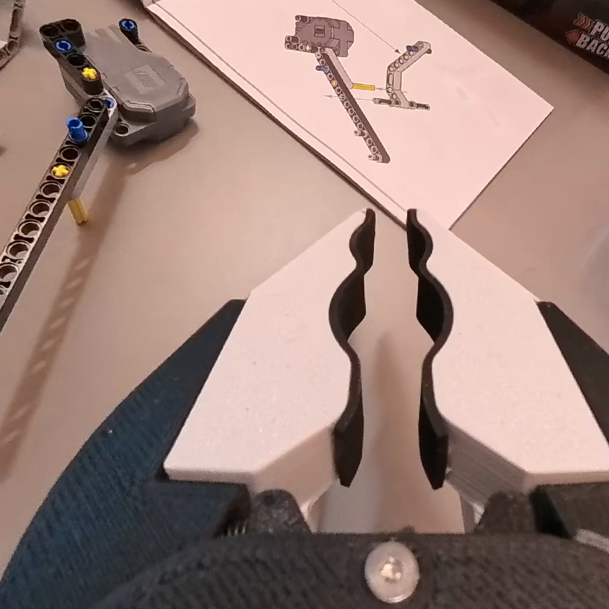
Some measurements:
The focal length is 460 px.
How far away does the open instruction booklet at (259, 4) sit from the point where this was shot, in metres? 0.250
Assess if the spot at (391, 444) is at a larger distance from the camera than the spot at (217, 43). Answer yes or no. No
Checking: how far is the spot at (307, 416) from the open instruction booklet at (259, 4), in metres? 0.259
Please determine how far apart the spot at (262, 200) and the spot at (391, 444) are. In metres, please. 0.124
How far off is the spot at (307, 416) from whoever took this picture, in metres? 0.074
